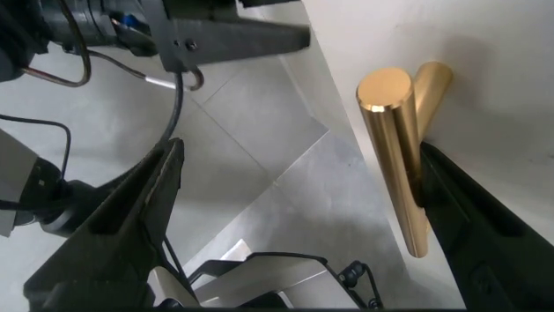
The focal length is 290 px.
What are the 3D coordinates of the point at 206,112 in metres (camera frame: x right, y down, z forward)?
(-0.158, -0.098, 0.647)

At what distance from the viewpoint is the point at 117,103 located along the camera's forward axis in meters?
0.583

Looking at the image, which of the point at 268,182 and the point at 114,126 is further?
the point at 268,182

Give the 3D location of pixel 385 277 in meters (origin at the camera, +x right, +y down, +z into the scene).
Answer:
(0.248, 0.277, 0.657)

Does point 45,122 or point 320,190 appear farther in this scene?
point 320,190

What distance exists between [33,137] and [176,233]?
43.5 cm

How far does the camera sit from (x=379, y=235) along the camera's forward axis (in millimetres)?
700

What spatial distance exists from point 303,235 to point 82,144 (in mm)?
574

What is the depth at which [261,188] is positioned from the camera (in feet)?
2.915

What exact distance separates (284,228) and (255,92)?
395mm

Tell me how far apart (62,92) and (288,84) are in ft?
1.561

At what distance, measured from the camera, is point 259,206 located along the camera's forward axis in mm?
900

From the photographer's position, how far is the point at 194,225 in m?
0.858

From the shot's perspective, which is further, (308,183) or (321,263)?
(308,183)

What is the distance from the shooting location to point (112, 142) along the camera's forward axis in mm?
616

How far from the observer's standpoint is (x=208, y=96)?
0.630m

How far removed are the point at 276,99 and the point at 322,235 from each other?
14.90 inches

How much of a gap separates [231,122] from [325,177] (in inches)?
12.56

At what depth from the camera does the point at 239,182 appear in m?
0.832

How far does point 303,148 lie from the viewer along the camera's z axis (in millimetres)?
876

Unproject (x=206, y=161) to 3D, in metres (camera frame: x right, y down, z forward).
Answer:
(-0.179, 0.015, 0.733)
